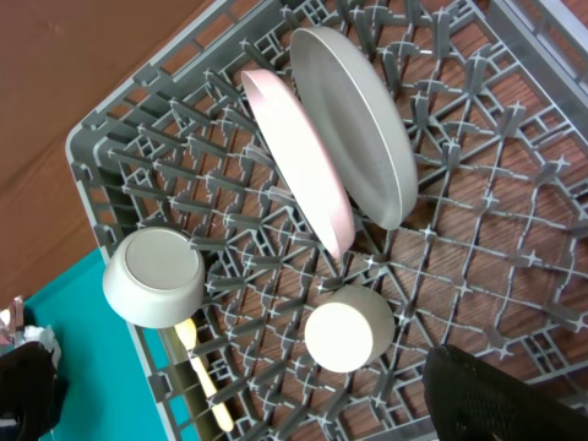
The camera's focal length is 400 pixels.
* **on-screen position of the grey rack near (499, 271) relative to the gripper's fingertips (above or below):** above
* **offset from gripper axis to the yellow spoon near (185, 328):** 6.4 cm left and 24.4 cm down
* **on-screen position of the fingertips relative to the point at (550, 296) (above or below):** below
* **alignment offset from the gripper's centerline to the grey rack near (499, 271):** 24.3 cm right and 12.7 cm down
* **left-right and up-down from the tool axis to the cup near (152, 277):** 9.1 cm left and 15.9 cm down
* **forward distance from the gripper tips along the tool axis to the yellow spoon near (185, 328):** 30.2 cm
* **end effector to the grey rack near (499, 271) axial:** 24.5 cm
